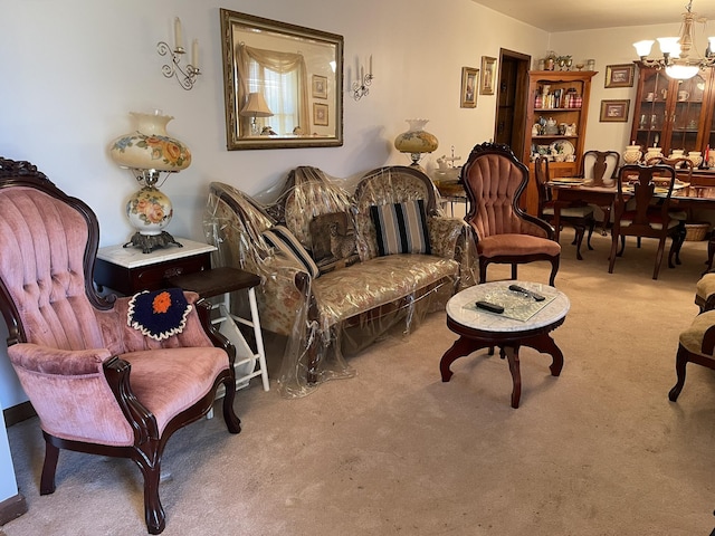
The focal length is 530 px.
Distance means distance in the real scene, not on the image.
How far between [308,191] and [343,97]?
916 millimetres

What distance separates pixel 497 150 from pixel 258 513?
3.51 metres

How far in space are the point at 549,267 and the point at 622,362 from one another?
2108 mm

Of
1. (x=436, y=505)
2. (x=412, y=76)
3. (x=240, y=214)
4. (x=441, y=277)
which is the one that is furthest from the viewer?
(x=412, y=76)

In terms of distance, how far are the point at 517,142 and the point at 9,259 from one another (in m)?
6.06

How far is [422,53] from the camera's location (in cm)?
460

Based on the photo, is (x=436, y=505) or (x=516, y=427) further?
(x=516, y=427)

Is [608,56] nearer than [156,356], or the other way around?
[156,356]

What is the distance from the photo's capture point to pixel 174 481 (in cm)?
202

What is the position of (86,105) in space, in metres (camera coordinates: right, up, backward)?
(-1.29, 0.77, -2.50)

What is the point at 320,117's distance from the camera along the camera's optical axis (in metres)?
3.71

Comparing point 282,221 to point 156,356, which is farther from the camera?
point 282,221

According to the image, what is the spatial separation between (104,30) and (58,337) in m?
1.48

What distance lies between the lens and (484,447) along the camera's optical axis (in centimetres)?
224

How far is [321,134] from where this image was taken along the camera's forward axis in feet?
12.3

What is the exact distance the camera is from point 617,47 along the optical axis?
654 cm

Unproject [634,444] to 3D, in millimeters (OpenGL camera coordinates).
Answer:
(1185, -759, -2256)

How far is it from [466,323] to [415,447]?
614 millimetres

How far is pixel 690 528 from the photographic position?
178 cm

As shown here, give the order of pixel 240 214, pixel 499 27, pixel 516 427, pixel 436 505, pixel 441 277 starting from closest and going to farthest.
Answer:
pixel 436 505 < pixel 516 427 < pixel 240 214 < pixel 441 277 < pixel 499 27

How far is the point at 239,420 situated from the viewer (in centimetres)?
242

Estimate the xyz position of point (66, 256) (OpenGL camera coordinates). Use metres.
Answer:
(-1.18, 0.05, -2.13)

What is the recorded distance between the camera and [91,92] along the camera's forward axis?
8.23 ft
